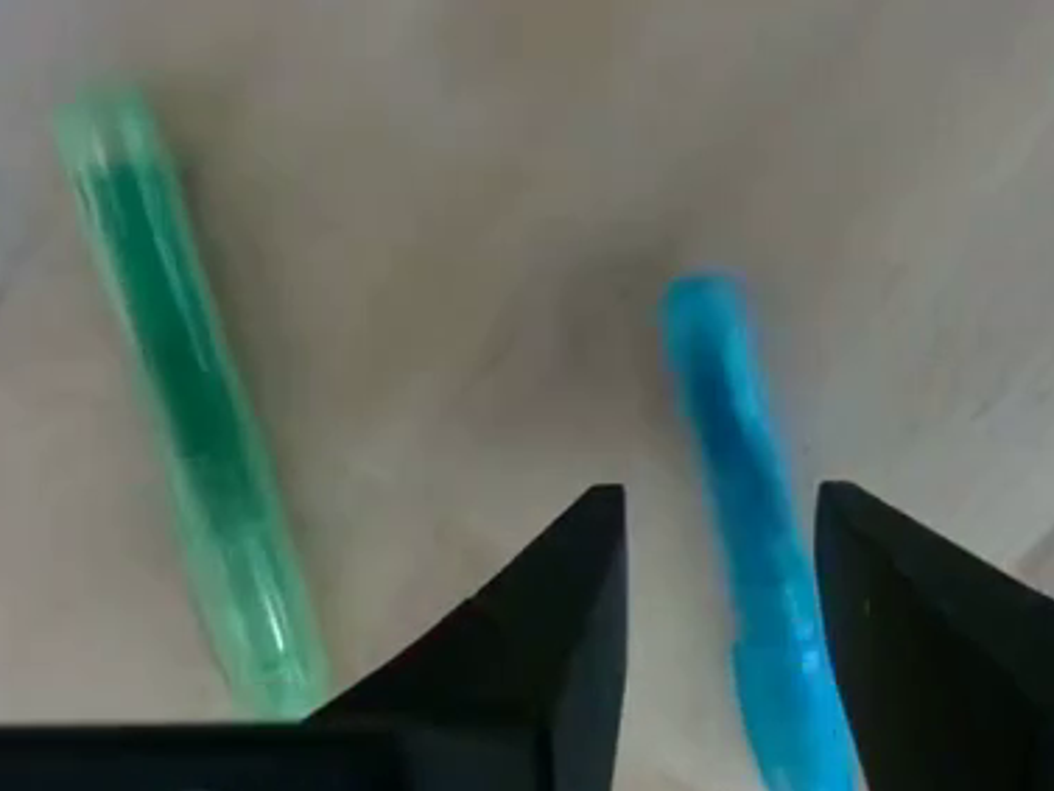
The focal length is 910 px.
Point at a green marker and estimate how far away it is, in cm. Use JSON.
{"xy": [244, 574], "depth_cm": 11.5}
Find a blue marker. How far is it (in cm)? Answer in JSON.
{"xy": [798, 728], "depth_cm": 13.0}
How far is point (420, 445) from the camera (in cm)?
11.6
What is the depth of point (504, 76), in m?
0.101
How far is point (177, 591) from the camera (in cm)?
12.1
